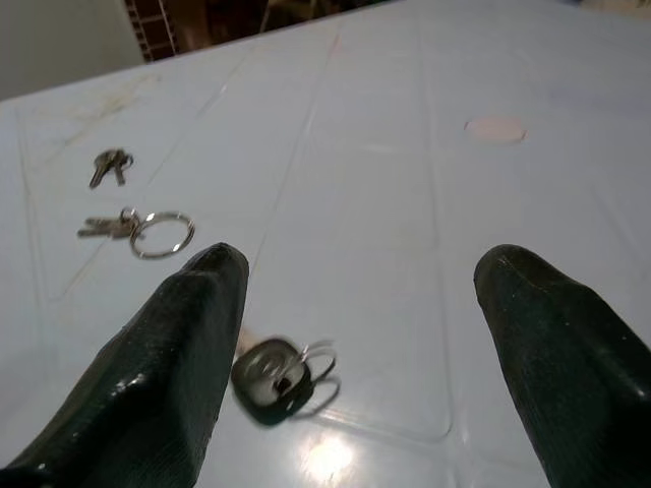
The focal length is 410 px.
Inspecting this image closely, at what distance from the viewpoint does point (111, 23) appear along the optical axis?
0.845m

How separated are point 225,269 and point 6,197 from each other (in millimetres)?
316

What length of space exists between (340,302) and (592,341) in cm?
16.3

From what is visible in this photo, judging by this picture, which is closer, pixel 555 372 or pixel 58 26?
pixel 555 372

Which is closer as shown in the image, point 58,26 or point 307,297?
point 307,297

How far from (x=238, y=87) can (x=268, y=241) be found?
243 mm

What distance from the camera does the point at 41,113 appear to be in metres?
0.417

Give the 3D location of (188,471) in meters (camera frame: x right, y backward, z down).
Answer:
(-0.023, -0.069, 0.038)

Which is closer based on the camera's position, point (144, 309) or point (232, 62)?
point (144, 309)

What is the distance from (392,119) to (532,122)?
121 mm

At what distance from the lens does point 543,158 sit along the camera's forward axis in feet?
1.035

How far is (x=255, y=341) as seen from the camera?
206 mm

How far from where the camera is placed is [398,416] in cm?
17.7

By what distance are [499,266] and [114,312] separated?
0.681 ft

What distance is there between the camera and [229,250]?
0.099 m

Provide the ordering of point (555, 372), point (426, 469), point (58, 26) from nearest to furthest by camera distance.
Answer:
point (555, 372) → point (426, 469) → point (58, 26)

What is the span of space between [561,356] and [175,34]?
0.999m

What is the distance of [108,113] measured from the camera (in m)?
0.407

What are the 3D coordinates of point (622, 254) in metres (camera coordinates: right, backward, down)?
(0.174, -0.242, 0.008)

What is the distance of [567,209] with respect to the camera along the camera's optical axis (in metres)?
0.271

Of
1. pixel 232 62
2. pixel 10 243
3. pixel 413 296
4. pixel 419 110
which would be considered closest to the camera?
pixel 413 296

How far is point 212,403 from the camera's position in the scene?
77mm

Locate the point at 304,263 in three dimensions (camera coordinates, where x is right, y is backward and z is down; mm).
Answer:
(-13, -245, 14)
